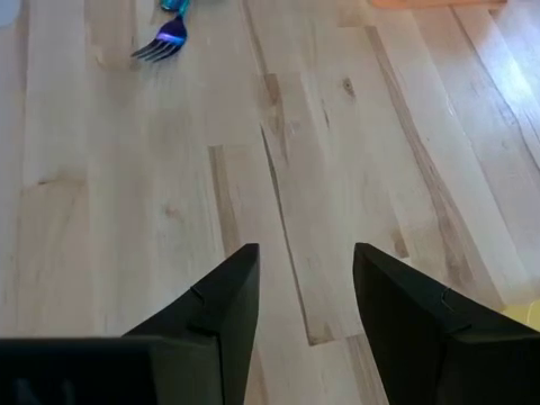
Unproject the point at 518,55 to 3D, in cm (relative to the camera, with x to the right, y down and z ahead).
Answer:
(24.7, -14.6, 35.3)

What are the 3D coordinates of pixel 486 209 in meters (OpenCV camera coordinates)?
(0.173, 0.006, 0.286)

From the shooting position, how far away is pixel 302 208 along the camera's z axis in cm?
27.3

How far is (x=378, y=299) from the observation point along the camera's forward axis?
8.6 centimetres

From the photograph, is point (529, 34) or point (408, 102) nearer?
point (408, 102)

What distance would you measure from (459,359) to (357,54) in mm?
324

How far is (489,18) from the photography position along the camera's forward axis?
36.9 cm

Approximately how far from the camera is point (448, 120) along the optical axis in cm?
31.5

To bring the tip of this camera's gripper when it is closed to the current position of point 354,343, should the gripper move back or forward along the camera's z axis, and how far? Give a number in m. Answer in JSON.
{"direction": "forward", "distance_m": 0.132}

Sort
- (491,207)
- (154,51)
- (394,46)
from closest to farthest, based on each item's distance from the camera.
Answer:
(491,207) < (154,51) < (394,46)

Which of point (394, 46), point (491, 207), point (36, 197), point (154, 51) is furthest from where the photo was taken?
point (394, 46)

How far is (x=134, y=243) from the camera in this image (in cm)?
25.2

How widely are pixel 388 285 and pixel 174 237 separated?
19.8 centimetres

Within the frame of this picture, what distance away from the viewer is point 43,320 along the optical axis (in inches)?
9.05

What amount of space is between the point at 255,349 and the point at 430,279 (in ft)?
0.582

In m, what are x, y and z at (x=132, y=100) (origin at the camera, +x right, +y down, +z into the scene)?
(-0.109, -0.081, 0.294)

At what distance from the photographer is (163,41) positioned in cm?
31.5

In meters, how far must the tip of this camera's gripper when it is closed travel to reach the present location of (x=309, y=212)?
0.164

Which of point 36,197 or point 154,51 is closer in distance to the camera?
point 36,197

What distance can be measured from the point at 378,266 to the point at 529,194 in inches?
11.09

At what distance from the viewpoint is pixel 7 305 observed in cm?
23.1

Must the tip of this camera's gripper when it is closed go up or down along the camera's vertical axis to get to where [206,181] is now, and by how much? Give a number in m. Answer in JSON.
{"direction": "up", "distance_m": 0.034}

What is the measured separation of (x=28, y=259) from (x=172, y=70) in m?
0.178

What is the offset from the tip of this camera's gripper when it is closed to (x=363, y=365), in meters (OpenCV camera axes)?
(0.047, 0.088, 0.127)

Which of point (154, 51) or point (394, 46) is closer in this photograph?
point (154, 51)

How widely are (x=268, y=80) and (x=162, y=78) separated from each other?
0.088m

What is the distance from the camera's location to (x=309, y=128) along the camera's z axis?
29.9 centimetres
